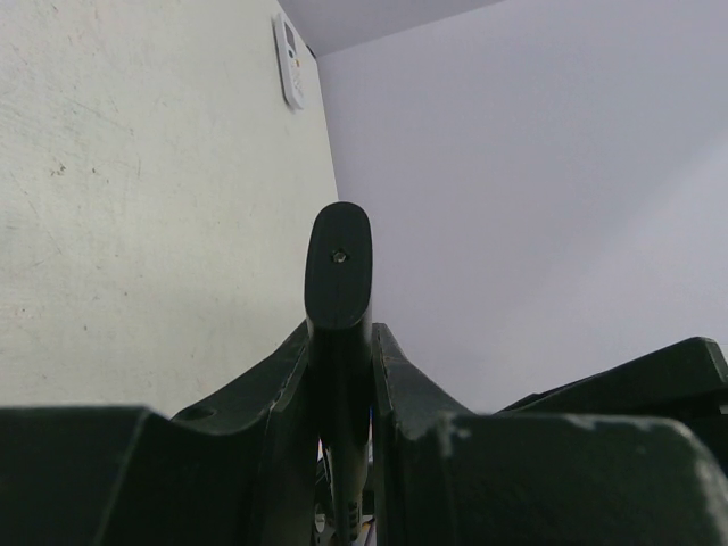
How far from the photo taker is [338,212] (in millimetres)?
101

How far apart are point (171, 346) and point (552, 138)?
2.488 feet

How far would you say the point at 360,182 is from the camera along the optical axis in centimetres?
90.1

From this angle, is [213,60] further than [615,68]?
No

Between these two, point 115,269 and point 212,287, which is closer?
point 115,269

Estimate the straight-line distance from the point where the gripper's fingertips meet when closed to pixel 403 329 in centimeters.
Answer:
71.8

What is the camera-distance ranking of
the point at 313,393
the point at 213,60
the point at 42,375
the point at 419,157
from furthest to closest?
the point at 419,157
the point at 213,60
the point at 42,375
the point at 313,393

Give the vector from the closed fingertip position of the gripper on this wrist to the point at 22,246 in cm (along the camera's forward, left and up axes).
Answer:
(7.5, 16.7, 3.3)

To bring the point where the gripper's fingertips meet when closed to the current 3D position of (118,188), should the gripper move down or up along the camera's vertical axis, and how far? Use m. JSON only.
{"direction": "up", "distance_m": 0.077}

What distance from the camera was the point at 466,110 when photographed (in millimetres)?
859

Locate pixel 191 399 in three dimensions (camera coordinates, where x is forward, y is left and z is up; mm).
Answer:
(332, 127, -91)

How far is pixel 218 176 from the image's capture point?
43.2 centimetres

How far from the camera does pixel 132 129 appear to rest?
0.32 metres

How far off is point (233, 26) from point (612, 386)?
0.55 m

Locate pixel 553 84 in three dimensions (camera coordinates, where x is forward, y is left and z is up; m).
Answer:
(0.822, -0.355, 0.358)

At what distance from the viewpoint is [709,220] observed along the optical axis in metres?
0.74

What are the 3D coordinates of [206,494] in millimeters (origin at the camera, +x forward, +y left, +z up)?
(47, 16, -23)

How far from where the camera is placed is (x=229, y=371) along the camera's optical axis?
1.274ft

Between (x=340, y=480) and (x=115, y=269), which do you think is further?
(x=115, y=269)

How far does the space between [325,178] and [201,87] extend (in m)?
0.39

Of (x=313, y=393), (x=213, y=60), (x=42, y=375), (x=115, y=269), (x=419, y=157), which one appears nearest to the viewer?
(x=313, y=393)

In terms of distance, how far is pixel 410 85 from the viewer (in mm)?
891

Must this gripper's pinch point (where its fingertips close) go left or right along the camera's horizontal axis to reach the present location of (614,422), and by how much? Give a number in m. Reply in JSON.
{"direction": "right", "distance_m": 0.024}

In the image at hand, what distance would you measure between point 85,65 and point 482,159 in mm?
696

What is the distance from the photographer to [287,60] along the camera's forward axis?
2.169 feet

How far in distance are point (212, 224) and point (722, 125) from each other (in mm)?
849

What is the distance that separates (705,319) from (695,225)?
0.516 ft
